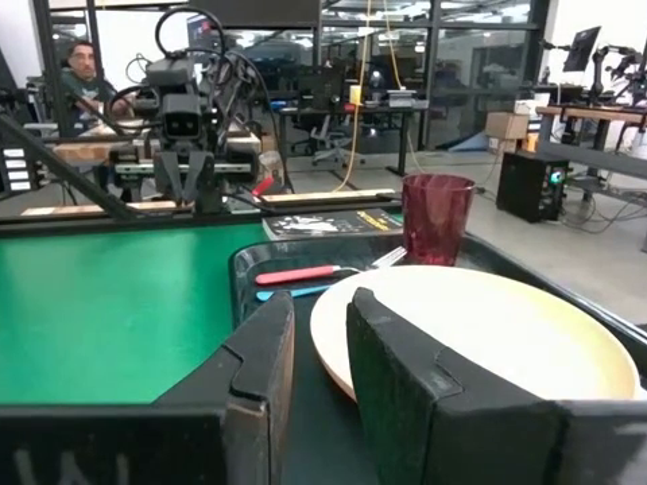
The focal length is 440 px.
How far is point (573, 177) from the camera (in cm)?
357.4
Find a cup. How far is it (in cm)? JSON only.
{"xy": [438, 194], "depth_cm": 51.4}
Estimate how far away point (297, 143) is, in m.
4.917
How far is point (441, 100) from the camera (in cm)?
523.0
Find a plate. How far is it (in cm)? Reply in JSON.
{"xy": [519, 330], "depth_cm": 40.1}
